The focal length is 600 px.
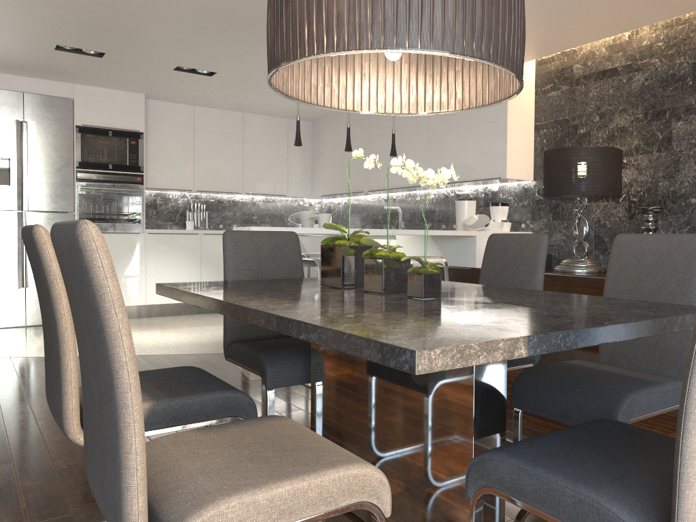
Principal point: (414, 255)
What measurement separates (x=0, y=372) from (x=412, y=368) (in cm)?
421

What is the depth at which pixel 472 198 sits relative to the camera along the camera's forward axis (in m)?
6.09

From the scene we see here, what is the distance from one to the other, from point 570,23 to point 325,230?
2311mm

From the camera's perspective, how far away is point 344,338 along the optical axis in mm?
1135

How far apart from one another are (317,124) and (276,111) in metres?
0.67

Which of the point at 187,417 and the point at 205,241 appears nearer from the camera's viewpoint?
the point at 187,417

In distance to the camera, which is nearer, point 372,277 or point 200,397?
point 200,397

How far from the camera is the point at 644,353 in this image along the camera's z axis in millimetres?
2160

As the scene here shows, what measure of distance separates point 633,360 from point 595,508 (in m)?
1.24

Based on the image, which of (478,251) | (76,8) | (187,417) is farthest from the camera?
(478,251)

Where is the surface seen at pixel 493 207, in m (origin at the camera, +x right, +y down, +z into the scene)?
(0.74, -0.44, 5.55)

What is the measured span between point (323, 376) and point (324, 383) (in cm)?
2

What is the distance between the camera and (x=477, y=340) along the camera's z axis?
41.5 inches

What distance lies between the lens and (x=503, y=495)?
4.10 feet

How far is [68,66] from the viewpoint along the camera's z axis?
557cm

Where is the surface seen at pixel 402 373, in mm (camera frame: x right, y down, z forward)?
(-33, 351, 1770)

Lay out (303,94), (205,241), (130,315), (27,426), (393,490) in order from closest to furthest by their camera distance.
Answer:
1. (393,490)
2. (303,94)
3. (27,426)
4. (130,315)
5. (205,241)

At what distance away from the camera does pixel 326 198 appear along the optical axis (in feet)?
27.0

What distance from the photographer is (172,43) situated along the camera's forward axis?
4881mm

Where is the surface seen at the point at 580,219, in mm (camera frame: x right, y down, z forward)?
(1415, -298, 5064)

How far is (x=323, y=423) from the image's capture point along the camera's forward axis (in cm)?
216

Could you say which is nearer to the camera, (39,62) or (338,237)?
(338,237)

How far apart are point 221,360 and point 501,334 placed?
3793 millimetres
